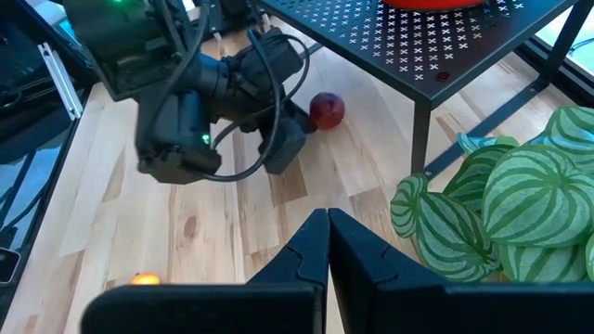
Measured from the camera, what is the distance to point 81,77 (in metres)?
0.650

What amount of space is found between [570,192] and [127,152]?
1.803 feet

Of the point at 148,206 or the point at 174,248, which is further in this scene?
the point at 148,206

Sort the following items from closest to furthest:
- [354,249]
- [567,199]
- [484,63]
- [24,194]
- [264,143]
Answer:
[354,249] < [567,199] < [484,63] < [264,143] < [24,194]

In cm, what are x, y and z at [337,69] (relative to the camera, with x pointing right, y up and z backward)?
(5.4, 15.6, -48.0)

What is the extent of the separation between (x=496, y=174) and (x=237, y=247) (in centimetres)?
26.8

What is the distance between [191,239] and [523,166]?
33.9 cm

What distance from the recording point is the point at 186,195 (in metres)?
0.409

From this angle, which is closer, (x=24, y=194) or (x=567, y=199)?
(x=567, y=199)

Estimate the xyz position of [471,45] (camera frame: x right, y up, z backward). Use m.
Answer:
(0.133, 0.096, -0.236)

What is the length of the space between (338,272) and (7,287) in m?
0.509

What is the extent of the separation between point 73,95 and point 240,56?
1.635ft

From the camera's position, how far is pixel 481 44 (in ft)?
0.770

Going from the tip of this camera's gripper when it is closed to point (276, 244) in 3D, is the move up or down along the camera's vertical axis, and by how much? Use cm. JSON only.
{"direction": "down", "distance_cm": 6.7}

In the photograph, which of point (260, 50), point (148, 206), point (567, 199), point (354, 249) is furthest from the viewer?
point (148, 206)

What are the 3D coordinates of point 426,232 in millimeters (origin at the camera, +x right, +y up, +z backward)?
(93, -49, -228)

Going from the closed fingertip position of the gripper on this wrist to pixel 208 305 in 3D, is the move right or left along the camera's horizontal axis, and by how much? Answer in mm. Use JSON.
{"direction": "left", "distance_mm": 22}

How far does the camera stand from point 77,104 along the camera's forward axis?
0.615m

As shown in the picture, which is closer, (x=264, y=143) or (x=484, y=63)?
(x=484, y=63)

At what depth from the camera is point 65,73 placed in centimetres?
60.8

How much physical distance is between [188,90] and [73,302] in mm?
302

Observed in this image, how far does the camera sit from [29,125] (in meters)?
1.306

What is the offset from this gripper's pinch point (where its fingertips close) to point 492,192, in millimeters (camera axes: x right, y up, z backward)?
(100, 4, -67)

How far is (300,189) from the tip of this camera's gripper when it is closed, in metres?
0.259

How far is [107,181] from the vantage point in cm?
46.8

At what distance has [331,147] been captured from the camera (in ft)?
1.288

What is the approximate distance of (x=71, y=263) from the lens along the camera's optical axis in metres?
0.393
